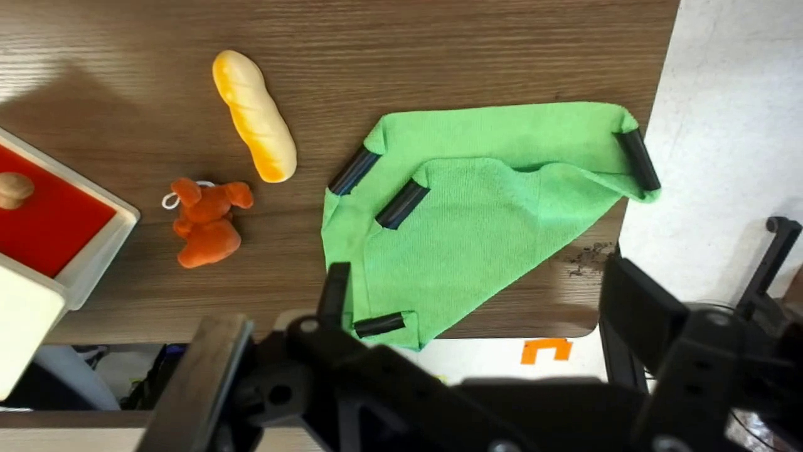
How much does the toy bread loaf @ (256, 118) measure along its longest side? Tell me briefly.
I'd say 97 mm.
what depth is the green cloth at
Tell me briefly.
Depth: 359 mm.
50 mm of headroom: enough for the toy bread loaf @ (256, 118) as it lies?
yes
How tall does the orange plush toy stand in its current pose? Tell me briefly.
It's 40 mm tall.
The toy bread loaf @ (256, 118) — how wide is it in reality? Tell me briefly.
About 32 mm across.
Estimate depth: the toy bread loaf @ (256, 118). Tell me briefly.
It's about 324 mm away.
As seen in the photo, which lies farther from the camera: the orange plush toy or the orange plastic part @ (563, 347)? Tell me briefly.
My answer is the orange plastic part.
